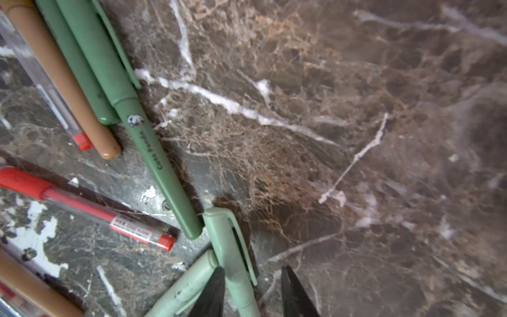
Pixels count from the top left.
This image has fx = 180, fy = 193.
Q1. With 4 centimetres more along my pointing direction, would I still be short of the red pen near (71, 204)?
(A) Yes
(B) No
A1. B

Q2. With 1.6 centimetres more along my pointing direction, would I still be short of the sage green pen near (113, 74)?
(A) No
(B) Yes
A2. B

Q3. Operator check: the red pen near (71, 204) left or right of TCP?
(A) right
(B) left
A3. B

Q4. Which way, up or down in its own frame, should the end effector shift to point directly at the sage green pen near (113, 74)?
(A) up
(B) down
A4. A

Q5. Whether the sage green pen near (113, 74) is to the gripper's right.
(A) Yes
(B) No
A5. B

